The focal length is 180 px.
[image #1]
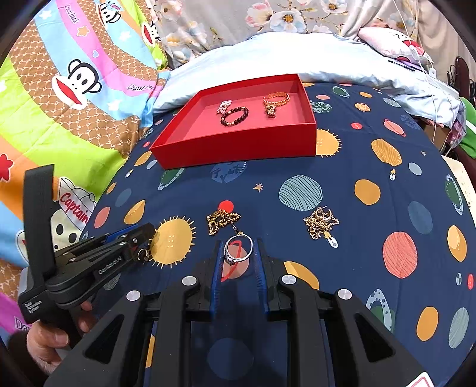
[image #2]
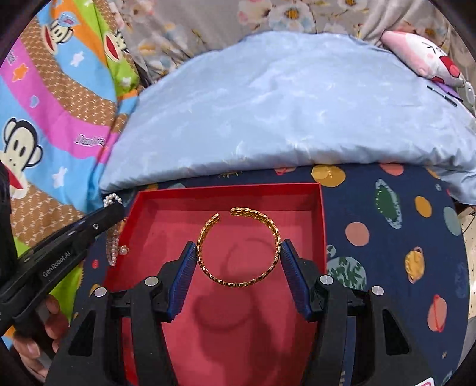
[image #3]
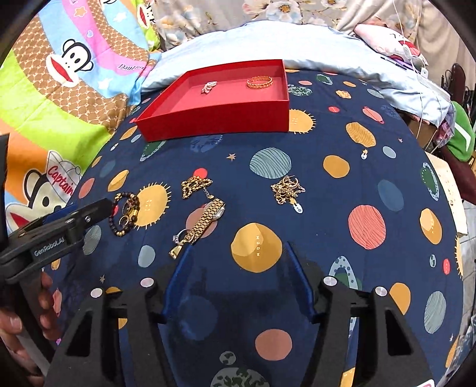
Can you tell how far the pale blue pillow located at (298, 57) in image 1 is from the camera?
approx. 480 millimetres

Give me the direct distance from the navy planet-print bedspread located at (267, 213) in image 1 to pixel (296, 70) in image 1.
approx. 413 millimetres

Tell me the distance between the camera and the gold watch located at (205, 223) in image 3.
approx. 182 millimetres

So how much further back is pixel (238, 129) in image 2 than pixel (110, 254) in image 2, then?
approx. 138 millimetres

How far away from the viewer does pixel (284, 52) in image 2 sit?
approx. 499 millimetres

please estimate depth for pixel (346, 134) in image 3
approx. 223 millimetres

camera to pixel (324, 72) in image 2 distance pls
approx. 353 millimetres

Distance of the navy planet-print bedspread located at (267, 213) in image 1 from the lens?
approx. 195 millimetres

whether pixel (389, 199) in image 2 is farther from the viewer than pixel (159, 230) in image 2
no

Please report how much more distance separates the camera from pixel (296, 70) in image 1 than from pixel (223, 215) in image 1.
approx. 168 millimetres

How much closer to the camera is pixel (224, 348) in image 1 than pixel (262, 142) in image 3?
113 millimetres

